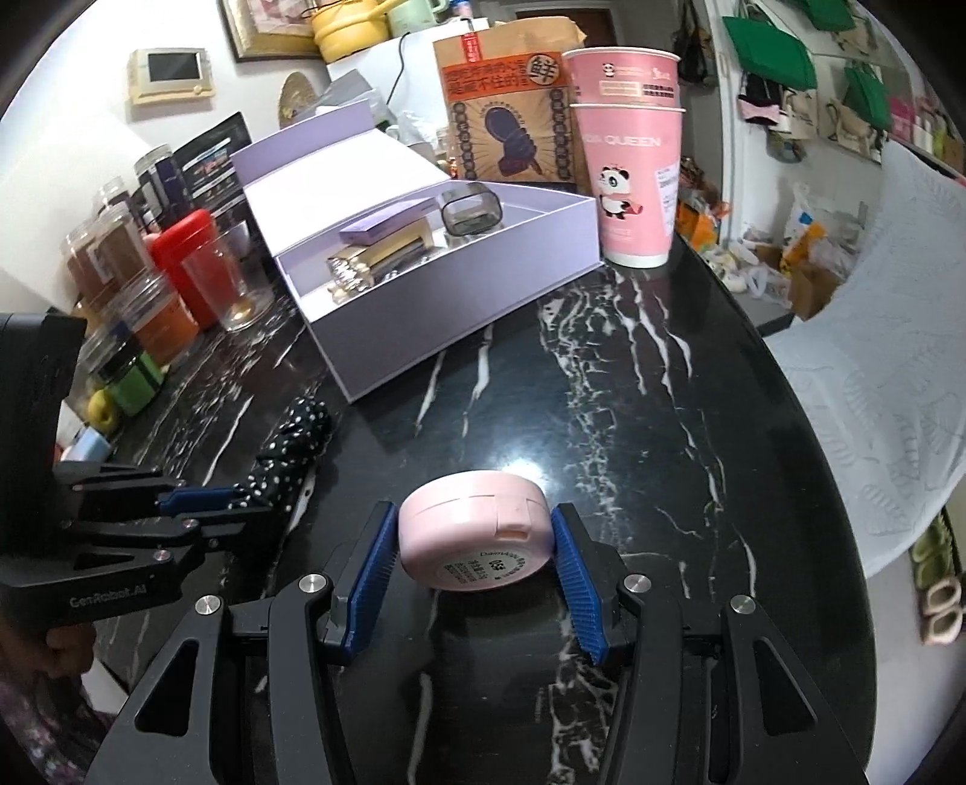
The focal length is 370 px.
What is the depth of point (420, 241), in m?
0.340
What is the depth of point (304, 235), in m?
0.332
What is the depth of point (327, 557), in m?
0.149
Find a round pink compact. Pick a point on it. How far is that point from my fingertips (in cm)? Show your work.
Where the fingertips would meet: pixel (479, 514), depth ≈ 12.9 cm
Round pink compact: pixel (471, 529), depth ≈ 9.4 cm
Forward = object depth − fingertip depth = 9.4 − 12.9 = -3.5 cm
Right of the fingertips ≈ -0.2 cm
Down from the fingertips ≈ -0.6 cm
Distance = √(forward² + right² + down²) = √((-3.5)² + (-0.2)² + (-0.6)²) = 3.6 cm
